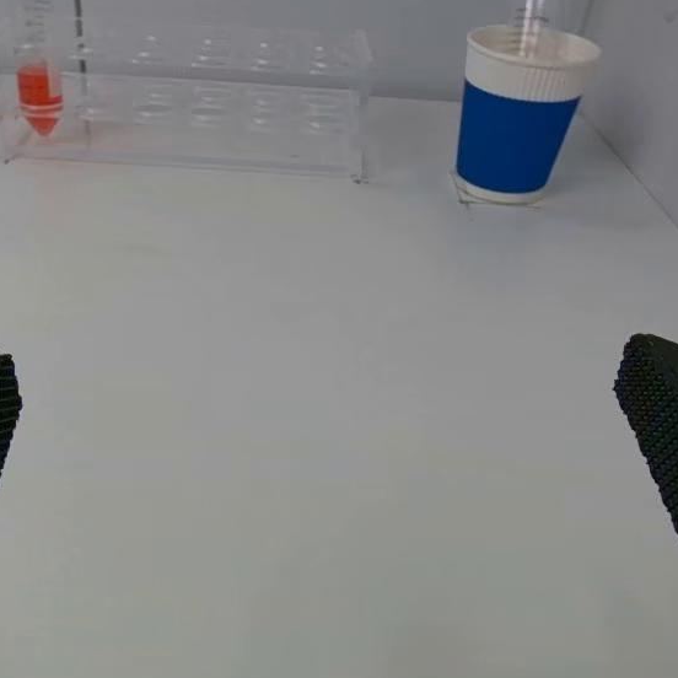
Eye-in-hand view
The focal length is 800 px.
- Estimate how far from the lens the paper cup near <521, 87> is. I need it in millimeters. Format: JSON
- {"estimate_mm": 452}
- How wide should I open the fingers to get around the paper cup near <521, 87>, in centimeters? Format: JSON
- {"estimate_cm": 6.2}
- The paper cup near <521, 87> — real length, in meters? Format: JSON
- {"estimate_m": 0.088}
